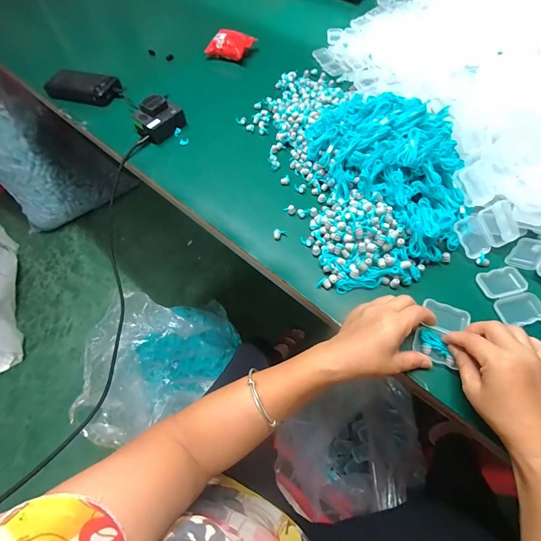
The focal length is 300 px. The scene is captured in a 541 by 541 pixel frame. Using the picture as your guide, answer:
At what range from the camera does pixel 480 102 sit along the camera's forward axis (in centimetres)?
50.1

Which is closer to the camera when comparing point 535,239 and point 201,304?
point 535,239

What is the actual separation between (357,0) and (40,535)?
1.109 m

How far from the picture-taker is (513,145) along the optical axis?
17.47 inches

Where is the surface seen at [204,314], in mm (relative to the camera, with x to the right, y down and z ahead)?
(-208, 137, 929)

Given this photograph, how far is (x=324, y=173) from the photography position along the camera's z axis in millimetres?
483

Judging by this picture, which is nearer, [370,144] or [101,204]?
[370,144]

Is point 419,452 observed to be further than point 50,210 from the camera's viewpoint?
No

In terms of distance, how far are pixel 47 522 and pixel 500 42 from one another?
0.943 metres

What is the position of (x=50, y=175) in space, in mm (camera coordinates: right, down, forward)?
(-876, -378, 1184)

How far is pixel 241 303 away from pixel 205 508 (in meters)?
0.565

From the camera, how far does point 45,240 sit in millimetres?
1357

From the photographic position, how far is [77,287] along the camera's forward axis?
1.293 m

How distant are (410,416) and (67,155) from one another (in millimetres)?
1507

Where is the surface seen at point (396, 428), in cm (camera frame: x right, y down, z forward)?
(32.8, 41.0, 77.2)

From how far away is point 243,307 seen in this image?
0.858 meters

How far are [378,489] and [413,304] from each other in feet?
1.385

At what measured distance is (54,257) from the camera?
1354 millimetres

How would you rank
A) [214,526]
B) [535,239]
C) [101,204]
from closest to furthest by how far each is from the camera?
[214,526] → [535,239] → [101,204]

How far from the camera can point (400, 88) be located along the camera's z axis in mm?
552

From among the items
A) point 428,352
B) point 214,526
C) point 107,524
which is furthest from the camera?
point 428,352

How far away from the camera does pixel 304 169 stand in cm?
50.4

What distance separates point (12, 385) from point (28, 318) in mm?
259
